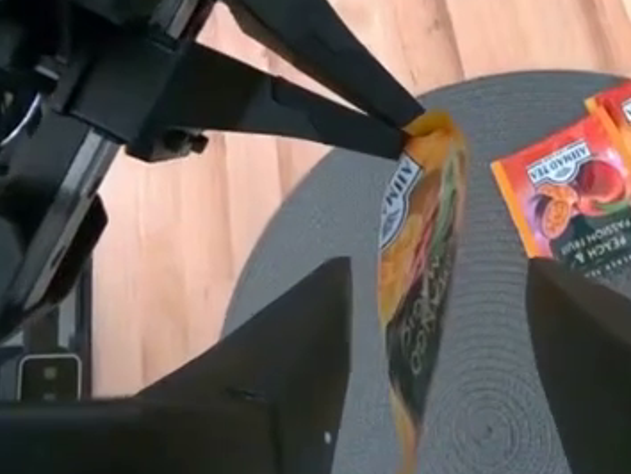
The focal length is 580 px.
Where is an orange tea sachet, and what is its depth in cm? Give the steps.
Location: (587, 216)
Edges: (548, 137), (613, 270)
Size in the image = √((613 − 548)² + (270 − 137)²) = 148 px
Actual size ≈ 7.3 cm
Distance = focal length × actual size ÷ size in the image = 580 × 7.3 ÷ 148 = 28.6 cm
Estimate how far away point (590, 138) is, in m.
0.285
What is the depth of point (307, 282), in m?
0.091
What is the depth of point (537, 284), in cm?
10.2
